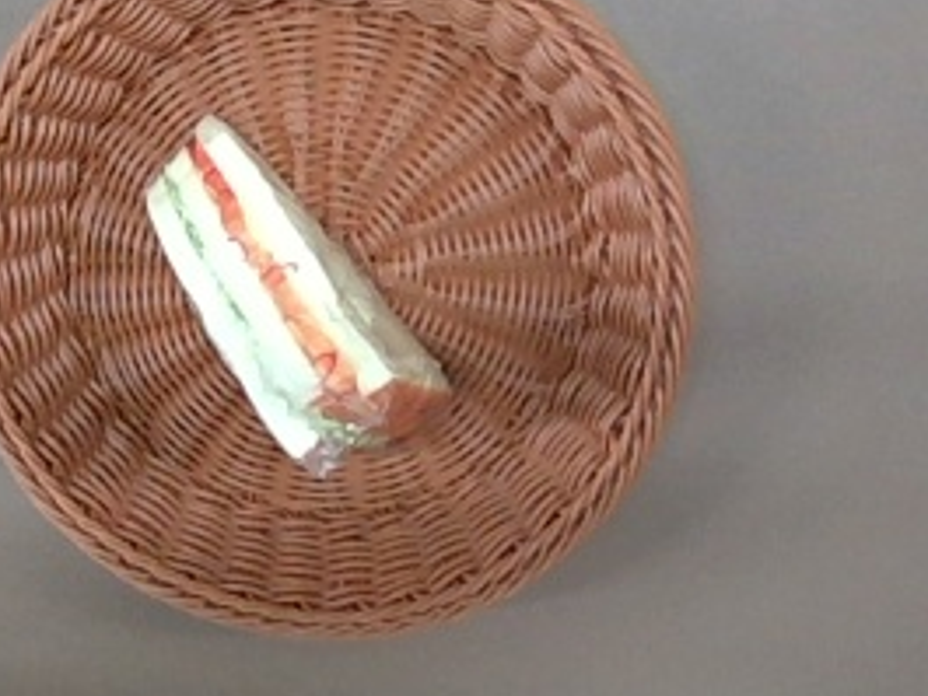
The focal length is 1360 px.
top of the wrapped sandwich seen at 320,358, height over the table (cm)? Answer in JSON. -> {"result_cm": 12.3}
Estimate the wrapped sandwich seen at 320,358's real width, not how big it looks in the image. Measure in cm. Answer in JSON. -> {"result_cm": 5.7}
